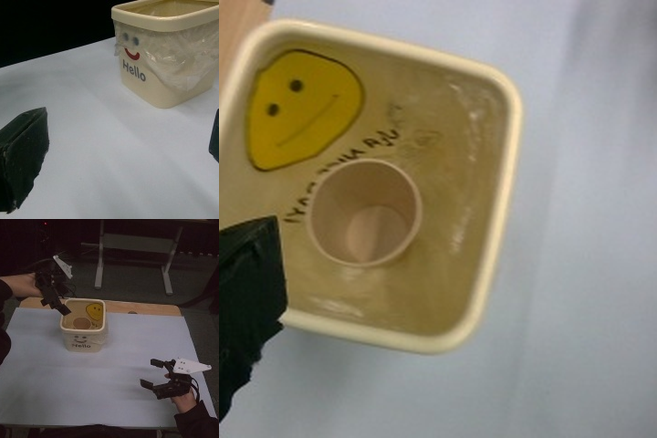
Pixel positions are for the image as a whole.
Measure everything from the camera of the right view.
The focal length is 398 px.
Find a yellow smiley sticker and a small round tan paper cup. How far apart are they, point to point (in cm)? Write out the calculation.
Yellow smiley sticker: pixel (303, 108), depth ≈ 25.4 cm
Small round tan paper cup: pixel (365, 212), depth ≈ 33.7 cm
Gap across the image ≈ 7.0 cm
Depth gap = 33.7 − 25.4 = 8.3 cm
Straight-line distance = √(gap across the image² + depth gap²) = √(7.0² + 8.3²) = 10.9 cm
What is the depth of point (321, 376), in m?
0.32
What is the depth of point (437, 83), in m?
0.23
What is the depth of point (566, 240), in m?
0.35
